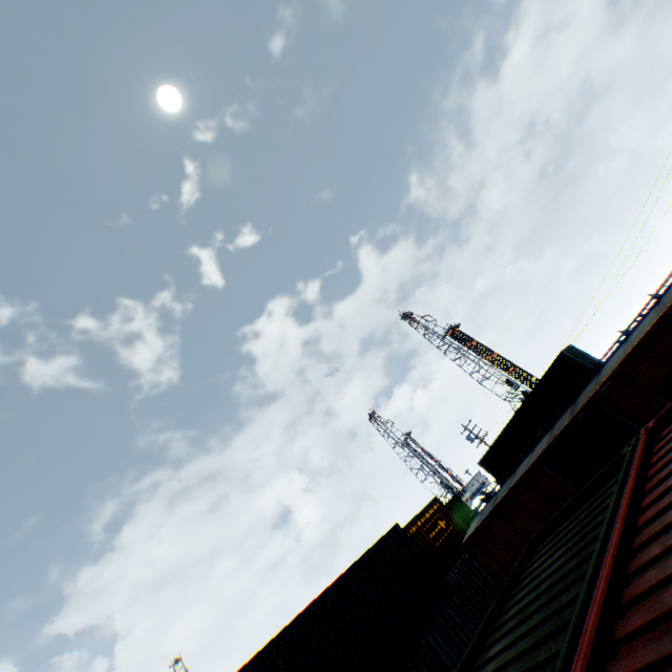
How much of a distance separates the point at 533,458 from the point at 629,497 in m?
8.52

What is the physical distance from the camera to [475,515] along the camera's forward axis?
14.0 m

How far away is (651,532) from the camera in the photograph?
251 centimetres

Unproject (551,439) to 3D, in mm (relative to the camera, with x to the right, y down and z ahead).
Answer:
(6372, 3054, 9922)

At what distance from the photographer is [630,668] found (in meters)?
1.71

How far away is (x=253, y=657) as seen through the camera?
10.8 metres

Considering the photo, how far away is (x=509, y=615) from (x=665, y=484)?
249cm

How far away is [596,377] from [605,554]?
346 inches

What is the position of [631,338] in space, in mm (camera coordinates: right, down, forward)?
(7670, 68, 8719)

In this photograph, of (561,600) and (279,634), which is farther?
(279,634)

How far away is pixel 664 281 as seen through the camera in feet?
28.2

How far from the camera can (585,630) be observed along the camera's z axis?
2.05 m

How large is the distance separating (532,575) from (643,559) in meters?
2.63

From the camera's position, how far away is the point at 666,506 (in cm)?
263

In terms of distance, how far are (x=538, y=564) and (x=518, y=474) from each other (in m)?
7.58

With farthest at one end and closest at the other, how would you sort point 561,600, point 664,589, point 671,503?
point 561,600 → point 671,503 → point 664,589

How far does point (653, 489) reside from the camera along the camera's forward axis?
310cm

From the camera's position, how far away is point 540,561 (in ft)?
15.1

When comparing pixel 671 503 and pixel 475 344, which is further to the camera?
pixel 475 344

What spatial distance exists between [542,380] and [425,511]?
42.0ft

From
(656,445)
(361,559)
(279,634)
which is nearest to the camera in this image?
(656,445)

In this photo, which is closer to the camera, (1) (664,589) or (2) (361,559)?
(1) (664,589)

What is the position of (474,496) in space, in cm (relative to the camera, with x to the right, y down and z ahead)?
(2871, 3330, 6988)
